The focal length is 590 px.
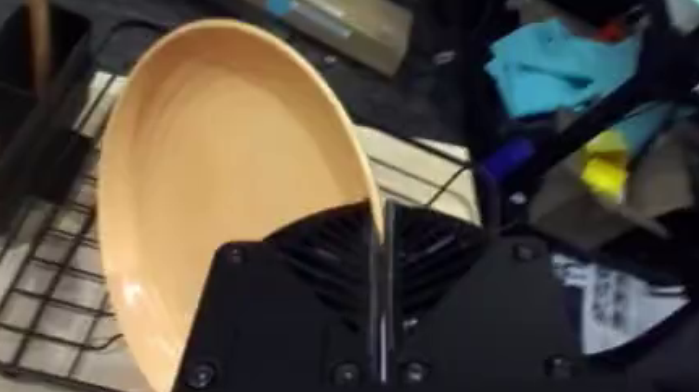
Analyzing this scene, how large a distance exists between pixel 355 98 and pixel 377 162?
1502mm

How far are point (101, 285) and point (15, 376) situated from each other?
0.09 metres

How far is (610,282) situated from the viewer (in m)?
2.10

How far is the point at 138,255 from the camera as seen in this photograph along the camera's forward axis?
266 millimetres

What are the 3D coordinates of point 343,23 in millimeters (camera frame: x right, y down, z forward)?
(-23, -623, 2105)

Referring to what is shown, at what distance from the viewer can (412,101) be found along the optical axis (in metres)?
2.27

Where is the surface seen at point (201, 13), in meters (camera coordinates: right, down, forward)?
(-0.498, -0.619, 1.998)

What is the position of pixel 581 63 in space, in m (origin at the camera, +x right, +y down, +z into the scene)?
(0.850, -0.485, 2.119)

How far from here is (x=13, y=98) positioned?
449 millimetres

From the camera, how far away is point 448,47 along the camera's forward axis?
8.252 ft

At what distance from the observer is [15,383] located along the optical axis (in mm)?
454

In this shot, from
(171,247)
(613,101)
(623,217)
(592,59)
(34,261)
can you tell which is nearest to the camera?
(171,247)

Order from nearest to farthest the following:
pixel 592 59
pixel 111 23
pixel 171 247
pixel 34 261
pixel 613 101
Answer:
1. pixel 171 247
2. pixel 34 261
3. pixel 613 101
4. pixel 111 23
5. pixel 592 59

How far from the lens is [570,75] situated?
6.864 feet

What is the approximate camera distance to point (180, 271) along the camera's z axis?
0.839 feet

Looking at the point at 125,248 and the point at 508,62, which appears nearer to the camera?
the point at 125,248

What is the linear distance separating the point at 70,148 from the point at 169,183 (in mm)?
313

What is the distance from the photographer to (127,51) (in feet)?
5.73

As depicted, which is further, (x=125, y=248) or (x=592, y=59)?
(x=592, y=59)

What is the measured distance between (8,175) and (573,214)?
74.82 inches

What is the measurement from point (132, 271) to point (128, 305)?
0.01 meters

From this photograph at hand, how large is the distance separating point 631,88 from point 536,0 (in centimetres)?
126.6

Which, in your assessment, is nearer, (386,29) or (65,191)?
(65,191)
